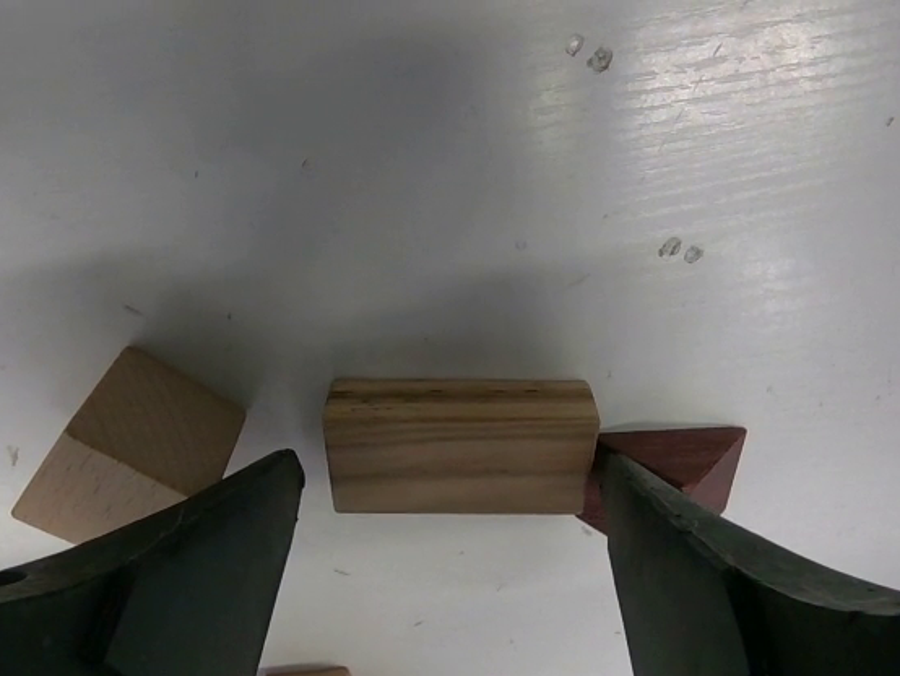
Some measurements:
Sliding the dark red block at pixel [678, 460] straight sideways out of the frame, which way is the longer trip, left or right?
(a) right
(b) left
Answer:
(b) left
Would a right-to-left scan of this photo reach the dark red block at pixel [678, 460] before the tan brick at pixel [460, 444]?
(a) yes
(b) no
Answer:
(a) yes
